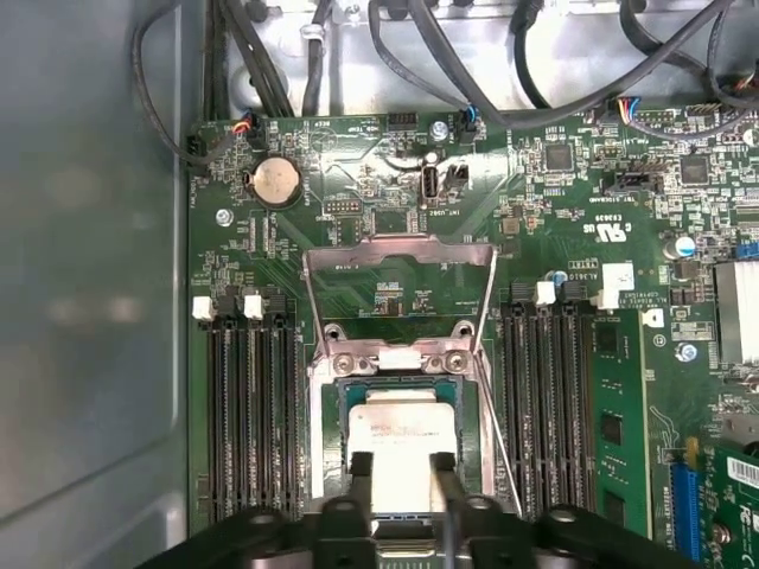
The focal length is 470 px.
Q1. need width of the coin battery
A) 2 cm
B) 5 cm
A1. A

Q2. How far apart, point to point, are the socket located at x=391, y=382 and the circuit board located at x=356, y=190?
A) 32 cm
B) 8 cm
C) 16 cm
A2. B

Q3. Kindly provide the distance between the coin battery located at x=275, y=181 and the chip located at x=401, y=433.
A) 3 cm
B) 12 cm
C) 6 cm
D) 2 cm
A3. B

